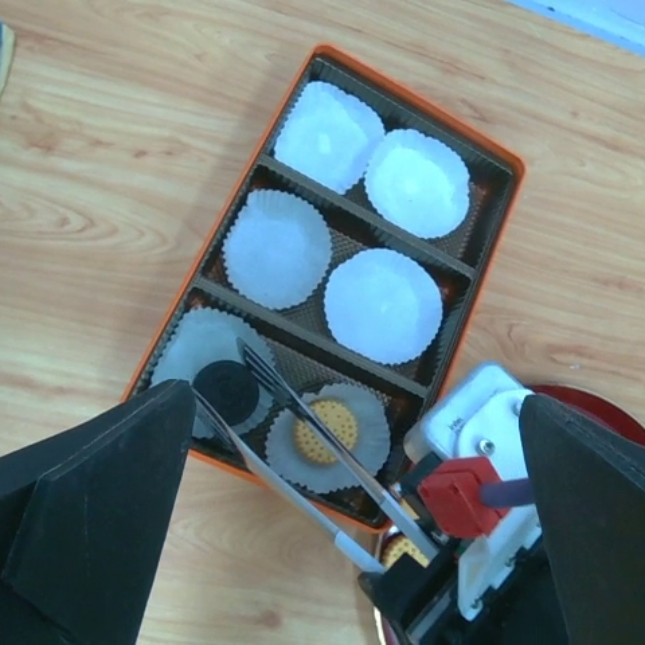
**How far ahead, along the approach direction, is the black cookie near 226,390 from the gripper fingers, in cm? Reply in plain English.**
Close to 15.3 cm.

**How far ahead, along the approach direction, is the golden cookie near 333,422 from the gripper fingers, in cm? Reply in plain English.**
Close to 14.6 cm.

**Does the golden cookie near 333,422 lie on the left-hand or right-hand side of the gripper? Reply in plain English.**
Looks like left.

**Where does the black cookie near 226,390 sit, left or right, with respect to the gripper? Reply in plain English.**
Looks like left.

